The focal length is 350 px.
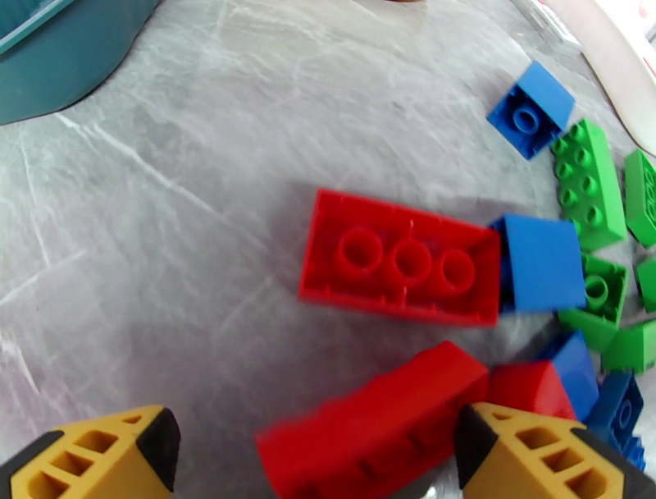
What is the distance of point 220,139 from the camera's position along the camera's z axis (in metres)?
0.126

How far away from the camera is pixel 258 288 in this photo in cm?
11.4

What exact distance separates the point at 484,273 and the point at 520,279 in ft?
0.044

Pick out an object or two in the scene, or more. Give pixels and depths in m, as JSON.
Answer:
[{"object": "blurred red oblong brick", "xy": [372, 432], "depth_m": 0.078}, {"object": "upturned red brick", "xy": [402, 263], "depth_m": 0.104}]

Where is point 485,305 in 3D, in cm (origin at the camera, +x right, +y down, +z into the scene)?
(5.3, 1.5, 10.0)

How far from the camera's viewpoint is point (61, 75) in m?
0.097

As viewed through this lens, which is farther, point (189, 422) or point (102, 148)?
point (102, 148)

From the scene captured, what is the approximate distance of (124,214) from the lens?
114 millimetres

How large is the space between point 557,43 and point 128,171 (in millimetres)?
309

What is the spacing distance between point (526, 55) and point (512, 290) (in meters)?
0.194

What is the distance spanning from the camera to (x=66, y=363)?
9.7 centimetres

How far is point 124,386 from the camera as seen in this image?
0.099m

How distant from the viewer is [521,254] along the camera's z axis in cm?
9.5

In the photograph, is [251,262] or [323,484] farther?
[251,262]

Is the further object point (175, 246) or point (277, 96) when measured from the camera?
point (277, 96)

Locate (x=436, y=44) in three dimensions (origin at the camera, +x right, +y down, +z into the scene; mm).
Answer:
(67, -121, 159)

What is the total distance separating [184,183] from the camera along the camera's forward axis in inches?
4.72

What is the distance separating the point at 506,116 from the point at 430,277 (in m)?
0.105
